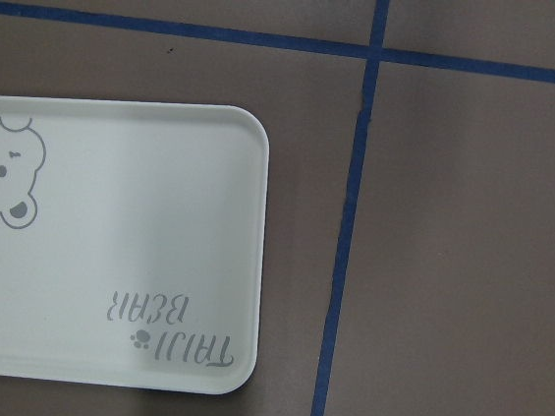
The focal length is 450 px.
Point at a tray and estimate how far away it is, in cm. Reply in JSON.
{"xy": [114, 213], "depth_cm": 36.3}
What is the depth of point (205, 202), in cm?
35.8
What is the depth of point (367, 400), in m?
0.356
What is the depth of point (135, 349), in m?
0.364
